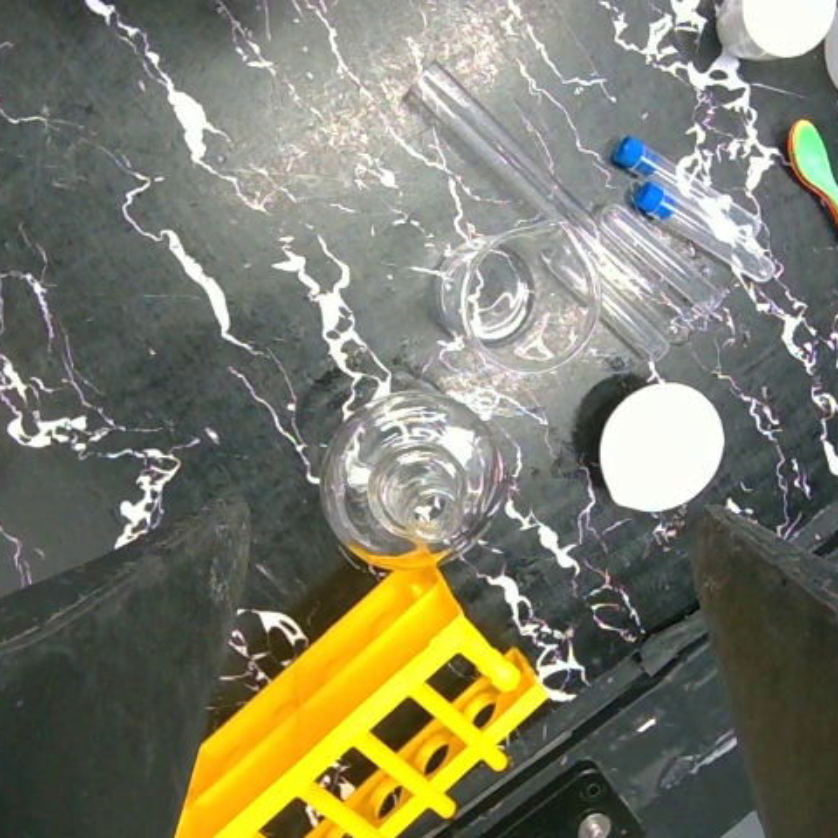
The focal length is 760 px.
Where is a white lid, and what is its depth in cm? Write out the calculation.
Location: (664, 428)
Opposite edges: (662, 384), (662, 510)
Size in pixels = 510 − 384 = 126 px
True size ≈ 6.4 cm
Depth = focal length × true size ÷ size in pixels = 760 × 6.4 ÷ 126 = 38.6 cm
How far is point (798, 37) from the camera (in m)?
0.330
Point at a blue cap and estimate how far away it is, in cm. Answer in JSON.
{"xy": [648, 199], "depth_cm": 35.9}
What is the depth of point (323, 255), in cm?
33.8
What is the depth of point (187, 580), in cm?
12.0
